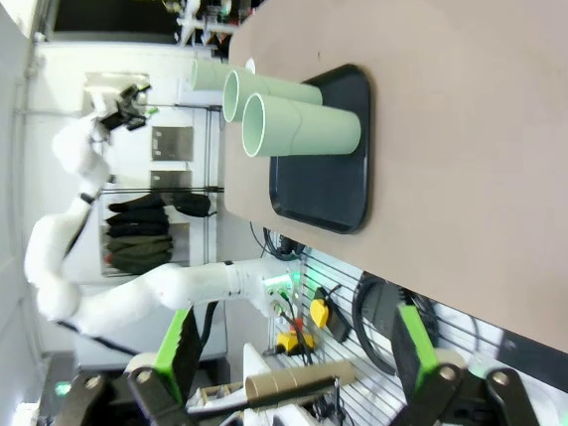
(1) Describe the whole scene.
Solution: The image appears turned sideways, showing a tabletop with light green cups and a dark tray. A white robot arm, cables and a wire rack are visible beside the table. Gripper fingers with green parts show at the bottom edge.
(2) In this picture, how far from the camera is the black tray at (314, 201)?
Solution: 65cm
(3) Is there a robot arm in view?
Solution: Yes, a white robot arm is in view.
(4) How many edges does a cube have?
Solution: Twelve edges
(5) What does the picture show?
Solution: It shows a robot workspace with pale green cups and a dark tray on a table, next to a white robot arm.
